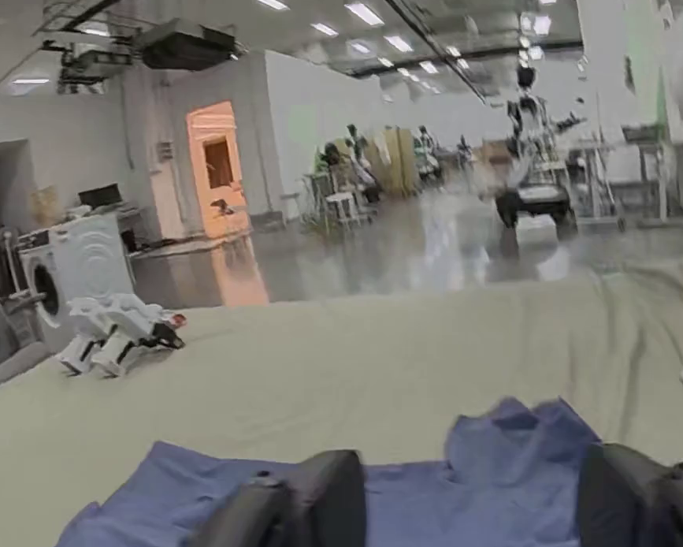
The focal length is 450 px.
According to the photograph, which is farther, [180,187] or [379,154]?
[180,187]

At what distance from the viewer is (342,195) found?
598.3 centimetres

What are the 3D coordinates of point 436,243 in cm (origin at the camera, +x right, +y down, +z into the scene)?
(88.1, -28.3, 409.9)

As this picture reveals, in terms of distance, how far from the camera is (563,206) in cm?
365.1

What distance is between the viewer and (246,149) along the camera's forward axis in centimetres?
756.3

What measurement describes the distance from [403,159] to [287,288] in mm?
4435

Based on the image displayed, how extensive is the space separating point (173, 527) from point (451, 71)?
776.5 centimetres

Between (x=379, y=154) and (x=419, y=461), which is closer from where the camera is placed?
(x=419, y=461)

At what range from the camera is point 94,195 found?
7.148m

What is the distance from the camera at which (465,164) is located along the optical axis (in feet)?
23.327

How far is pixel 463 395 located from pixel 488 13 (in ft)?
26.660

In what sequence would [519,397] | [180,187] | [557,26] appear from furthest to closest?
[180,187] > [557,26] > [519,397]

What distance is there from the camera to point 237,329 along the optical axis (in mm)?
1203

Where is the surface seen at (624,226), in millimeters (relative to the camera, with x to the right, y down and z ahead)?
(2394, -403, 3277)

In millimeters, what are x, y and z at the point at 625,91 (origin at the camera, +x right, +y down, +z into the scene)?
(3493, -2379, 4579)

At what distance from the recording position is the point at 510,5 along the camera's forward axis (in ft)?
21.536

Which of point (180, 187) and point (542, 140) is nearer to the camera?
point (542, 140)

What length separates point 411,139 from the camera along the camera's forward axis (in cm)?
717.1

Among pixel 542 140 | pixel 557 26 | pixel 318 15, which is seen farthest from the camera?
pixel 318 15

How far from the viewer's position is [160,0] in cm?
669.6

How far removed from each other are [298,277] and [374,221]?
2.301 m

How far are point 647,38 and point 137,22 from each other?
25.853 ft

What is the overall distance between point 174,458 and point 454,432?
16.46 inches
